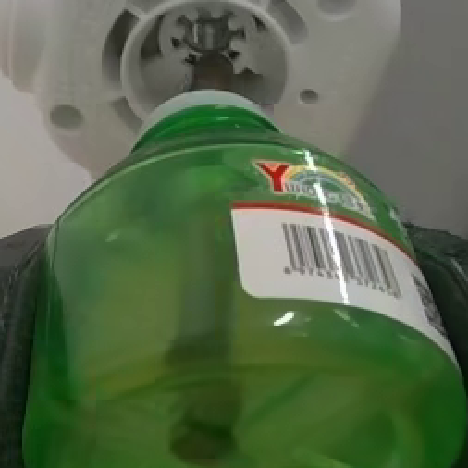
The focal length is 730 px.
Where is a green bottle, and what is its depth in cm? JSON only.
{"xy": [248, 385], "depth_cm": 6.3}
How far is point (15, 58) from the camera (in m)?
0.118
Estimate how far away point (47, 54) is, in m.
0.116
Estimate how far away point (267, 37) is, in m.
0.114
